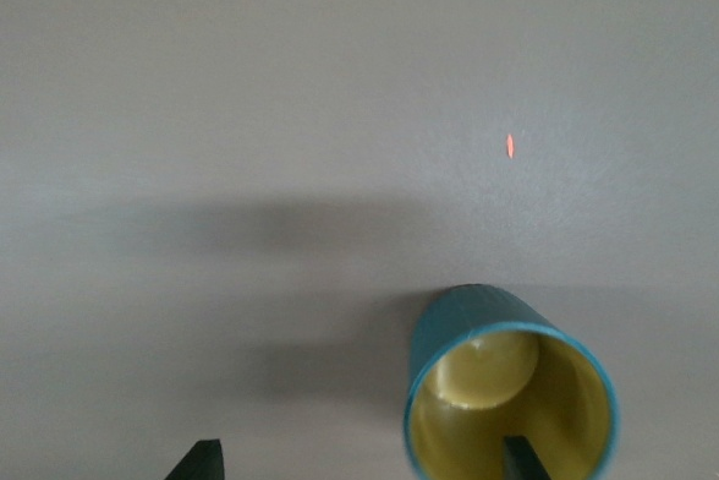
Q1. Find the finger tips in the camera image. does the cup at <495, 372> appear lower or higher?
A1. higher

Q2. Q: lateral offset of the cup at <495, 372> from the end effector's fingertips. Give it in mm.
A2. right: 67 mm

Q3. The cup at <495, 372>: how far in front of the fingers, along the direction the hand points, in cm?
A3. 9.4 cm

